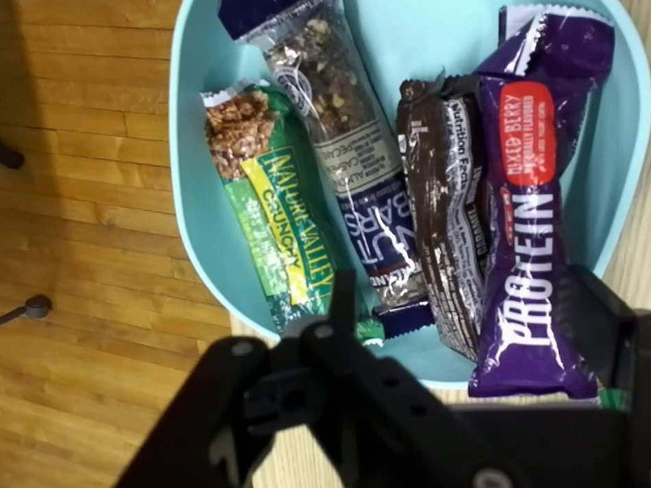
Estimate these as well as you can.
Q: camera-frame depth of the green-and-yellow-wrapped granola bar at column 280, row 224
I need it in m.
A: About 0.213 meters.
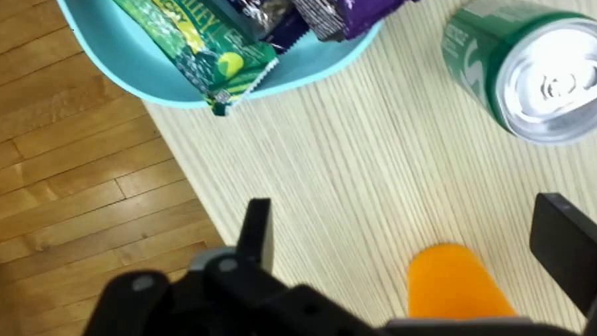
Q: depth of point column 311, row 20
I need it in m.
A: About 0.264 meters.
